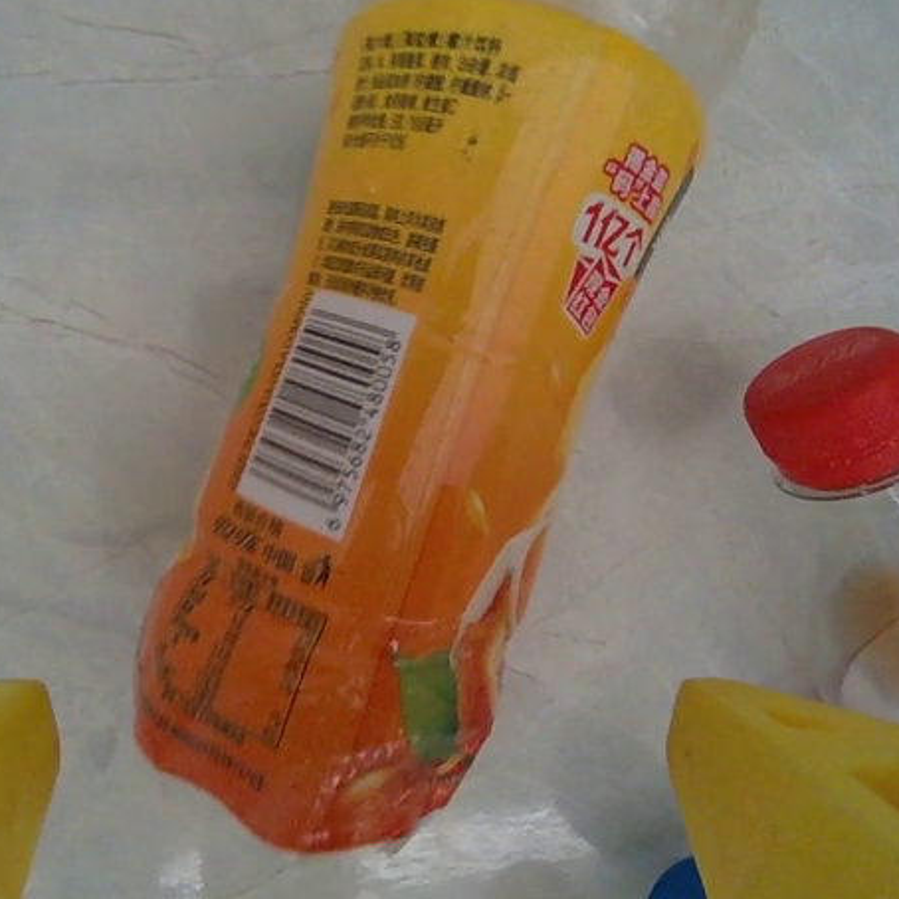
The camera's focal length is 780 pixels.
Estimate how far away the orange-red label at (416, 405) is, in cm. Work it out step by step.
Actual size ≈ 12.2 cm
Endpoints: (269, 839), (551, 8)
Size in pixels = √((551 - 269)² + (839 - 8)²) = 878 px
Depth = focal length · actual size / size in pixels = 780 · 12.2 / 878 = 10.8 cm
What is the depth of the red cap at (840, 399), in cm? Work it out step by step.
Actual size ≈ 2.7 cm
Endpoints: (811, 341), (880, 479)
Size in pixels = √((880 - 811)² + (479 - 341)²) = 154 px
Depth = focal length · actual size / size in pixels = 780 · 2.7 / 154 = 13.7 cm
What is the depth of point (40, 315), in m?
0.158
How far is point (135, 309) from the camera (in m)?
0.160
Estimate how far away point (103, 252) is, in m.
0.158
